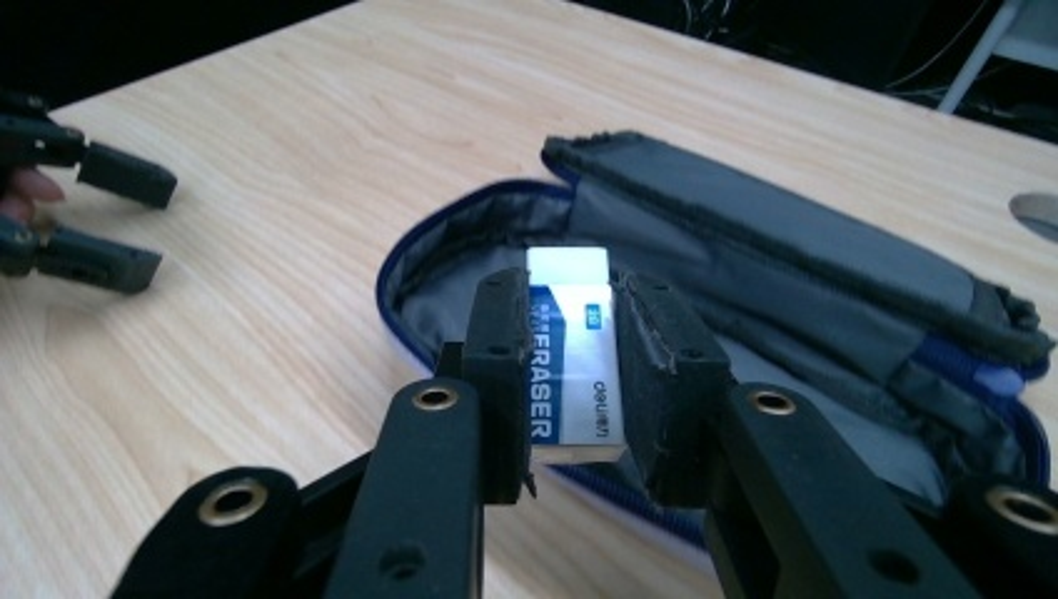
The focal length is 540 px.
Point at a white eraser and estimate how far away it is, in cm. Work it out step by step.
Location: (575, 378)
Opposite edges: (564, 248), (579, 460)
Span in pixels = √((579 − 564)² + (460 − 248)²) = 213 px
Actual span ≈ 3.8 cm
Depth = focal length × actual span / span in pixels = 540 × 3.8 / 213 = 9.6 cm
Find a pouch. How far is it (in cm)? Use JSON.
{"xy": [849, 318], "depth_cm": 19.8}
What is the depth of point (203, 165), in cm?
32.8
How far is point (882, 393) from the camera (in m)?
0.203
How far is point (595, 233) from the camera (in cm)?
25.5
